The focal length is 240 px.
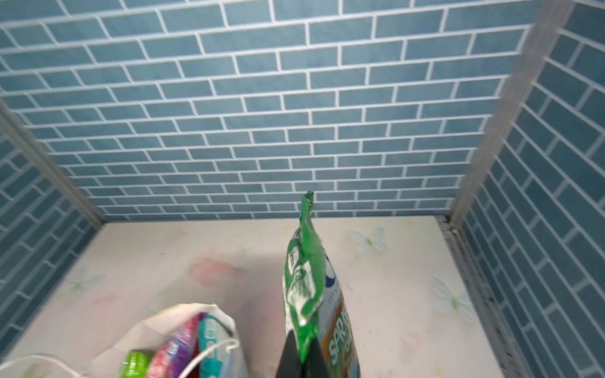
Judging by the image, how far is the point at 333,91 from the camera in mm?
557

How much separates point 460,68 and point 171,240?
2.862 feet

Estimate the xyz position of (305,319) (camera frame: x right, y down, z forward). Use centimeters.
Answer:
(0.1, 4.0, 7.8)

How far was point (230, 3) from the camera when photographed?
46.4 centimetres

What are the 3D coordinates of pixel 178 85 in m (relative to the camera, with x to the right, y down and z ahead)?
(-0.282, -0.218, 0.565)

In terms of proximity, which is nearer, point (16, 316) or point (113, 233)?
point (16, 316)

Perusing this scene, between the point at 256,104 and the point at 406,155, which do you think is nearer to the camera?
the point at 256,104

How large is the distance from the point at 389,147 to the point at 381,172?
0.080m

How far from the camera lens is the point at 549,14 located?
44.1 cm

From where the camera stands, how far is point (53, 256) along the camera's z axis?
729 mm

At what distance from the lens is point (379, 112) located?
0.583 meters

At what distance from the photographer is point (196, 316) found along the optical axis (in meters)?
0.340

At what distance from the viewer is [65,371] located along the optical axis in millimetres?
529

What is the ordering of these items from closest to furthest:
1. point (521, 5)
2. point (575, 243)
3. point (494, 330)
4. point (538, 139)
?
point (575, 243) → point (521, 5) → point (538, 139) → point (494, 330)

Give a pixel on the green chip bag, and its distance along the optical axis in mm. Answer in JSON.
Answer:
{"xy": [303, 275], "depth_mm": 88}

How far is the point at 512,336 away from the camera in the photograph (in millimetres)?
549

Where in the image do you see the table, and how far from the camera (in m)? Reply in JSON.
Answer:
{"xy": [401, 275], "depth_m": 0.636}

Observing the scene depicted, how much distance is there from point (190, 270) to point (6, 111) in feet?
1.952

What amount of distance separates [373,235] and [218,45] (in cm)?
59.7
